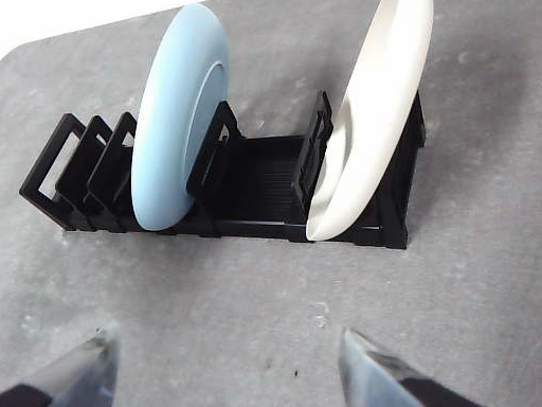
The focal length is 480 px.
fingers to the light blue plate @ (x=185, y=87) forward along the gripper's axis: 25.0 cm
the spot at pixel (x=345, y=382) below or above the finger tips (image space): below
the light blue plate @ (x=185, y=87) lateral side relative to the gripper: left
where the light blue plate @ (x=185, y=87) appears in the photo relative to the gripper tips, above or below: above
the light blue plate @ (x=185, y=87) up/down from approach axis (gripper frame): up 5.5 cm
